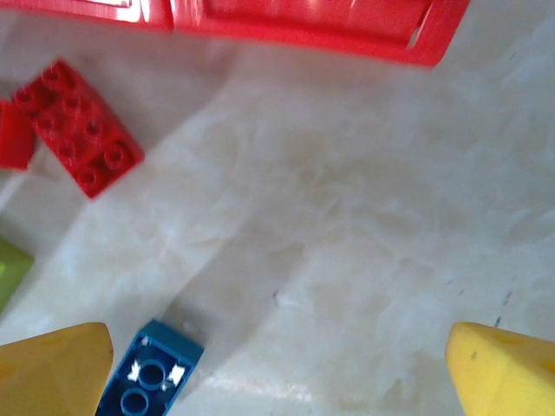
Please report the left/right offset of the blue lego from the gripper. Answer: Left by 5.8 centimeters
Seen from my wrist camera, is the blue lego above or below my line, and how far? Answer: Down by 6.6 centimeters
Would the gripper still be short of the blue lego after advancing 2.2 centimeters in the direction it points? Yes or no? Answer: Yes
